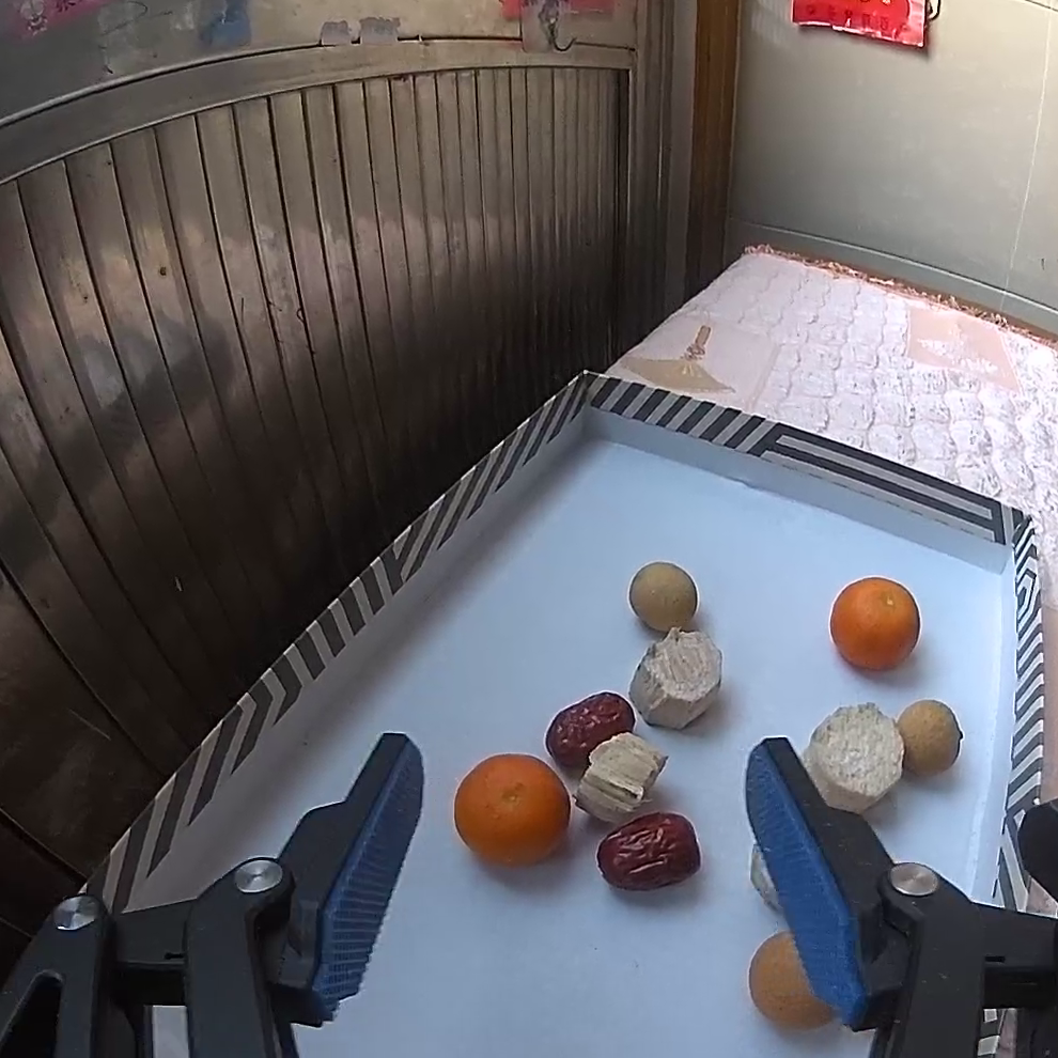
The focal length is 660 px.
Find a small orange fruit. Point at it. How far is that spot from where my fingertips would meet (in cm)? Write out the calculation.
Where the fingertips would meet: pixel (579, 766), depth ≈ 13.1 cm
Small orange fruit: pixel (510, 804), depth ≈ 16.6 cm
Forward = object depth - fingertip depth = 16.6 - 13.1 = 3.5 cm
Right of the fingertips ≈ -1.8 cm
Down from the fingertips ≈ 2.0 cm
Straight-line distance = sqrt(forward^2 + right^2 + down^2) = sqrt(3.5^2 + (-1.8)^2 + 2.0^2) = 4.4 cm
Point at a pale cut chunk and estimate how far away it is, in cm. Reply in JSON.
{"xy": [854, 756], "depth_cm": 18.3}
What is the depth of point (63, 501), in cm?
20.5
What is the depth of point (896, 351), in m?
0.44
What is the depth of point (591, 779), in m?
0.17
